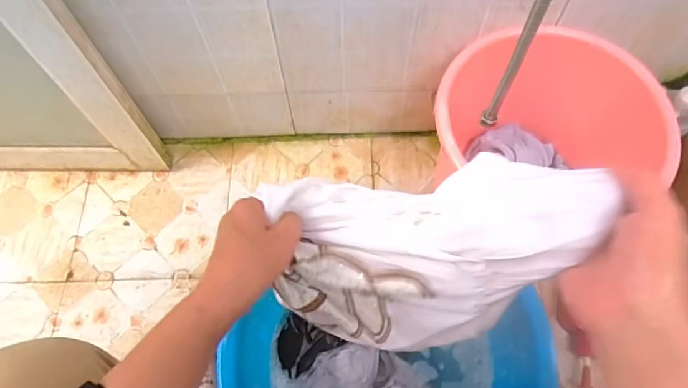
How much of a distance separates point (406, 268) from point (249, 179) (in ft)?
1.969

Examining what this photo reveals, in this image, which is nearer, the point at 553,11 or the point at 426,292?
the point at 426,292

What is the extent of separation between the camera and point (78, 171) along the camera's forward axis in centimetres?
91.7

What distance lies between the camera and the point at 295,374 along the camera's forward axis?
2.310ft

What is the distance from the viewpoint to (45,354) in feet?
1.061

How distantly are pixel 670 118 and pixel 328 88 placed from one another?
537 millimetres

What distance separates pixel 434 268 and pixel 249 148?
660mm

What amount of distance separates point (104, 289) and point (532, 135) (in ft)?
2.831

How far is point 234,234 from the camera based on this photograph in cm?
34.8

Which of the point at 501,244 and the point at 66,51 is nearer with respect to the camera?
the point at 501,244

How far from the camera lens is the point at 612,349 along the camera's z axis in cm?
27.0

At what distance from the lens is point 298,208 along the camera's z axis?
1.282ft

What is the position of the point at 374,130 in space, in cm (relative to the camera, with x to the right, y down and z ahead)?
(6.5, -13.7, 93.4)

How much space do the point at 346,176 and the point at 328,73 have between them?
0.739ft

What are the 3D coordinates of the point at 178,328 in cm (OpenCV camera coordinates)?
(-11.5, 9.3, 30.4)

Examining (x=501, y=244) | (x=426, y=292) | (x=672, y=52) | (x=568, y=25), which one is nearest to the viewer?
(x=501, y=244)

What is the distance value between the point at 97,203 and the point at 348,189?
27.81 inches

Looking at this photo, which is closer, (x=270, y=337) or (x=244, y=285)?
(x=244, y=285)

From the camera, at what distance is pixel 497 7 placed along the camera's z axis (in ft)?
2.173

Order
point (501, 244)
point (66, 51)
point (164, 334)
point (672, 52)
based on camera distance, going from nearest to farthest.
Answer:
point (164, 334) < point (501, 244) < point (66, 51) < point (672, 52)

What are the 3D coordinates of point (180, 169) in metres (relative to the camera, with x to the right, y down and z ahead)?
(-0.346, -0.052, 0.928)

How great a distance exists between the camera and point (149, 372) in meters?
0.289

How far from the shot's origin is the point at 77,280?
83.5 cm
